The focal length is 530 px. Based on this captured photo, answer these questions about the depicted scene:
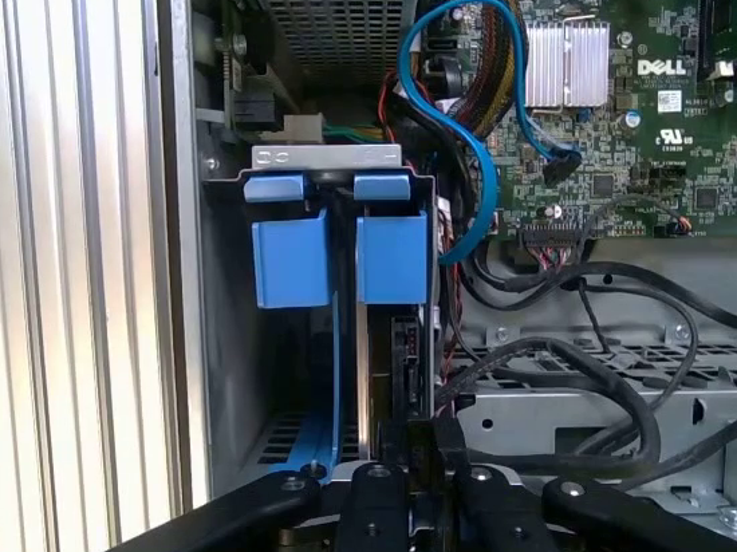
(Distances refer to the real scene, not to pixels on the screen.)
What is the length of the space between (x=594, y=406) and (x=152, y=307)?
0.25m

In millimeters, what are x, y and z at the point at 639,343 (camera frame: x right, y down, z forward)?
(156, 39, 300)

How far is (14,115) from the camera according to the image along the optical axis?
1.012 ft

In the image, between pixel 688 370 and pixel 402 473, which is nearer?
pixel 402 473

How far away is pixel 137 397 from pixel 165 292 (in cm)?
6.8

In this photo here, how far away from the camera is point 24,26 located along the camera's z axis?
0.30 meters

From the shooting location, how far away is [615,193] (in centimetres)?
28.6

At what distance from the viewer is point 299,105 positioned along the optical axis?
24.7 centimetres

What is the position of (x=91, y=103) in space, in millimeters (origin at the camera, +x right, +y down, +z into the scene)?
(-161, -100, 308)

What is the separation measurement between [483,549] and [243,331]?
0.14 meters

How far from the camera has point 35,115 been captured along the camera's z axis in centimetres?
30.9

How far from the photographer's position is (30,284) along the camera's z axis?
31.8 centimetres

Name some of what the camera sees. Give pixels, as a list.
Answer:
- small black wire connector [401, 357]
- blue wire [488, 176]

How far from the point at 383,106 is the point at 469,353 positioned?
0.14 m

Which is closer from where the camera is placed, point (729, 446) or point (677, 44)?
point (729, 446)

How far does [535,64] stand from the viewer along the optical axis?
0.898ft

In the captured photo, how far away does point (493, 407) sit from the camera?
0.718ft

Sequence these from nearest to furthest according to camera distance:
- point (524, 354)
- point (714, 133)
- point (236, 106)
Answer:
point (236, 106), point (524, 354), point (714, 133)
